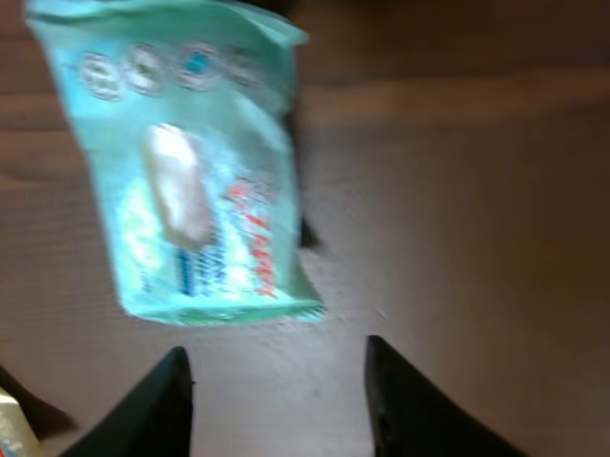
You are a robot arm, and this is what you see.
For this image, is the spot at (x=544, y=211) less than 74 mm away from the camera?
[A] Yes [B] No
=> B
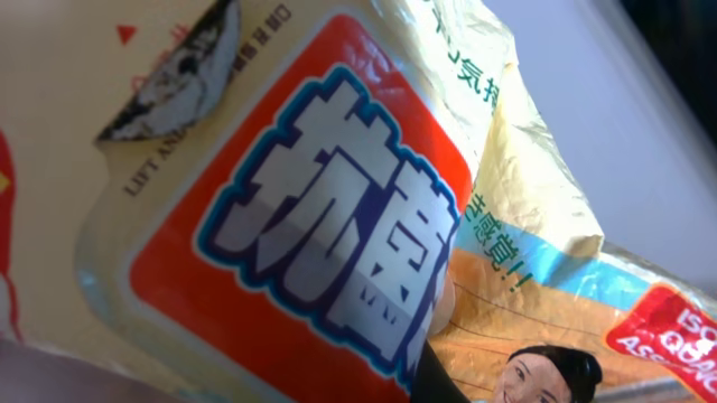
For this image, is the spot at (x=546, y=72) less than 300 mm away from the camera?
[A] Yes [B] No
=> B
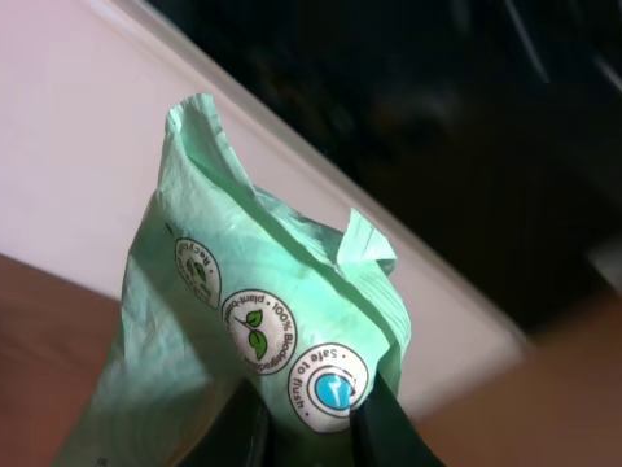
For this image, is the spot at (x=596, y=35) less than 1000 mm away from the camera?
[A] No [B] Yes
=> B
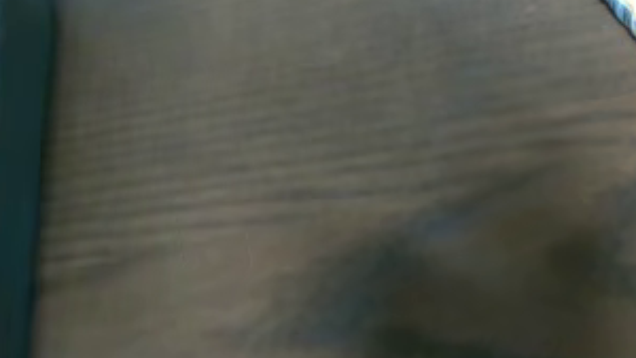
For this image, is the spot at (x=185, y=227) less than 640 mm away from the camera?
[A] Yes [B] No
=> A
